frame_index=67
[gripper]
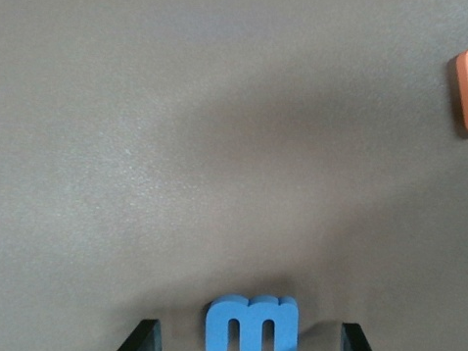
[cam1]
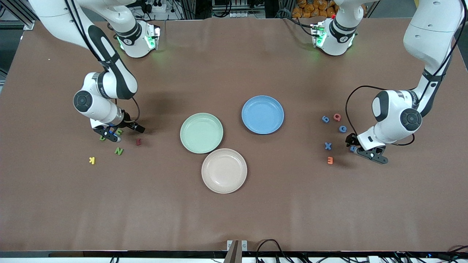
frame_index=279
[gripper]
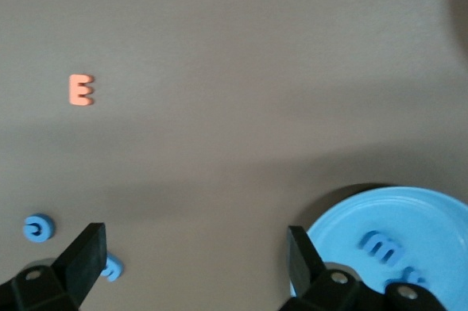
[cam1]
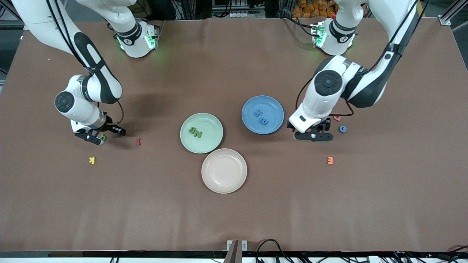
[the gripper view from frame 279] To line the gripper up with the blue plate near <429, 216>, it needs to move 0.218 m right.
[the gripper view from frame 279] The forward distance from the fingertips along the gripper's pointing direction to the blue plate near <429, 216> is 0.130 m.
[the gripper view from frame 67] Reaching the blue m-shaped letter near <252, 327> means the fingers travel 0.002 m right, 0.014 m up and 0.013 m back.
